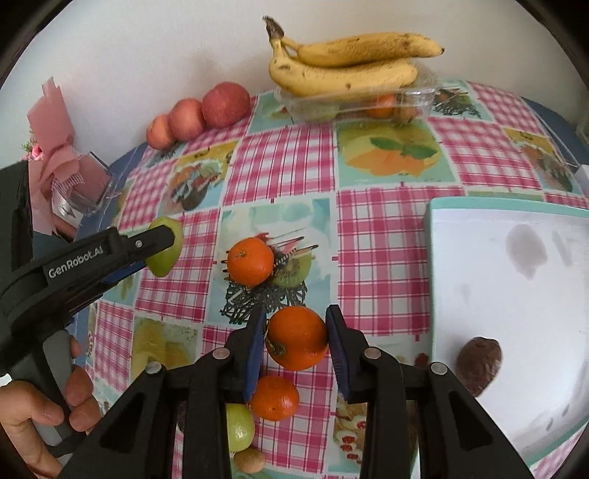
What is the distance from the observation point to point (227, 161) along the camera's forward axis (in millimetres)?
263

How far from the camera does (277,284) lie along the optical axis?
0.617ft

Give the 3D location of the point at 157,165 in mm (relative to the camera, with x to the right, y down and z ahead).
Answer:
(-247, -159, 333)

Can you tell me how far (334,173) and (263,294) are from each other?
0.424ft

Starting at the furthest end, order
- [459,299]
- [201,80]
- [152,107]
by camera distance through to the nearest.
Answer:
[152,107] > [201,80] > [459,299]

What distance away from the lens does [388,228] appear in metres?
0.173

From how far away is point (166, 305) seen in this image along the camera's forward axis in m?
0.216

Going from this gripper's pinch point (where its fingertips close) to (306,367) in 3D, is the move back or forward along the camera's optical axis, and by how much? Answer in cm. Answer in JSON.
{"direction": "back", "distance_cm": 1.9}

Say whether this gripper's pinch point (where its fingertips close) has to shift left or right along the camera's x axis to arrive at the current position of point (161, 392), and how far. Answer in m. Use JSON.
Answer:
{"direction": "left", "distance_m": 0.044}

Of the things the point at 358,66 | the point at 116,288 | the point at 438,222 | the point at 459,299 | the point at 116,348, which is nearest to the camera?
the point at 459,299

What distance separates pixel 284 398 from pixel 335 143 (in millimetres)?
240

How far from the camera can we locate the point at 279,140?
251 mm

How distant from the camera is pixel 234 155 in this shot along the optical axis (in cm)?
26.4

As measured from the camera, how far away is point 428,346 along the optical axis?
0.435ft

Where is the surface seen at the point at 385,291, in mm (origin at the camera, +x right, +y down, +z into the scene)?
(69, 29, 159)

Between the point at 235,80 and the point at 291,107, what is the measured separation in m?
0.196

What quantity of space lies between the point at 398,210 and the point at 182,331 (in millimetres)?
232

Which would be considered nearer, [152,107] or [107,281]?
[107,281]

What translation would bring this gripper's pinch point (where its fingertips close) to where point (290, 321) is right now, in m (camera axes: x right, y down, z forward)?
(-0.003, -0.004, -0.024)

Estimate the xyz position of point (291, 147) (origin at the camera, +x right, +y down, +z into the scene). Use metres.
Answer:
(-0.002, -0.119, 0.237)

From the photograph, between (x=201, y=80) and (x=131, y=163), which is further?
(x=131, y=163)

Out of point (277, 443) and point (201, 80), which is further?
point (201, 80)

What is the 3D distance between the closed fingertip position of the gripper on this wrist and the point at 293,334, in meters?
0.027

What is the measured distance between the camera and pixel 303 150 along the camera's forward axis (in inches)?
9.03

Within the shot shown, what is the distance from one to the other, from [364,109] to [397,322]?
221mm

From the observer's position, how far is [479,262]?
0.135m

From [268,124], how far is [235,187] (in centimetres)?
11.7
